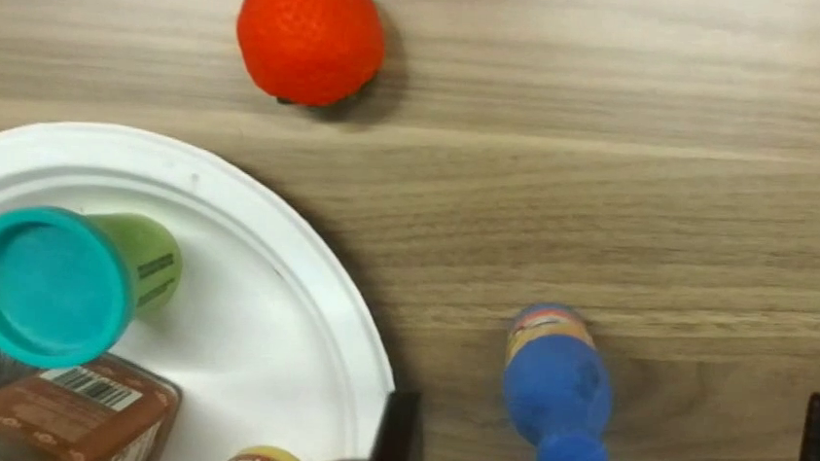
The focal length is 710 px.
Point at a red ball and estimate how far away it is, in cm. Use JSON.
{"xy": [310, 36], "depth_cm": 21.3}
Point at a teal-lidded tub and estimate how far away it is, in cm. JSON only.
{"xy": [50, 286], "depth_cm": 22.7}
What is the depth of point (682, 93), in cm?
25.2
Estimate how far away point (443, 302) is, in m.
0.273
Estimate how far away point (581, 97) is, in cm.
25.4
